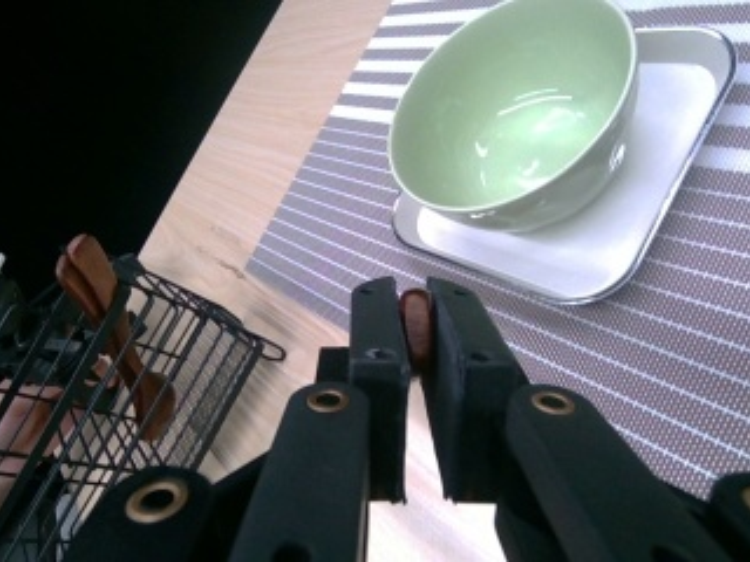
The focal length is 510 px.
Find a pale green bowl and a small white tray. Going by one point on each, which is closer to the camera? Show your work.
Pale green bowl: pixel (514, 108), depth ≈ 29.1 cm
Small white tray: pixel (570, 261), depth ≈ 25.7 cm
Comparison: 25.7 < 29.1
Closer: small white tray
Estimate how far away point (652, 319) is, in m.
0.226
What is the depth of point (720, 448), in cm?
19.5
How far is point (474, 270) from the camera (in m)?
0.291
